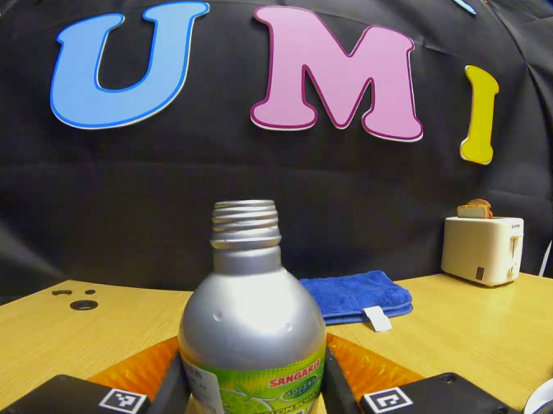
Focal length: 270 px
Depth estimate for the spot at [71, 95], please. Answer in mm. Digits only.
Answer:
340
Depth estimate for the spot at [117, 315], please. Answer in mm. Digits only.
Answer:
357
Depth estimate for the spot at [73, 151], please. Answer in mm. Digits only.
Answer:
378
